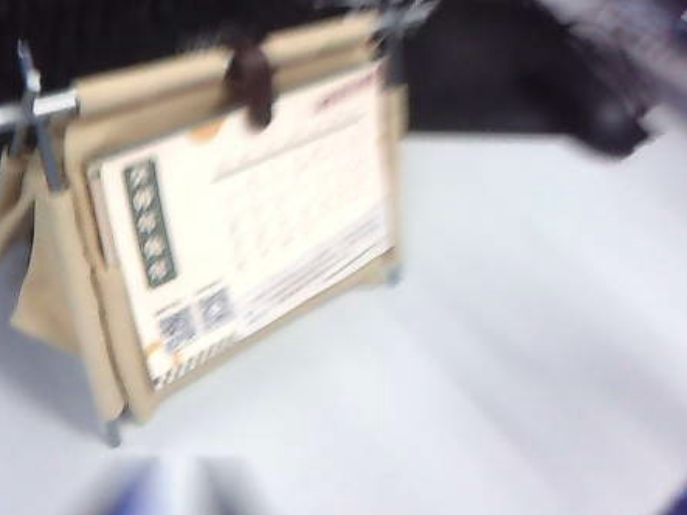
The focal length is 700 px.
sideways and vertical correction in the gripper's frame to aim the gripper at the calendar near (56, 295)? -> Left: 74mm / down: 107mm
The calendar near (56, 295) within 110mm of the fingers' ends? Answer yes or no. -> No
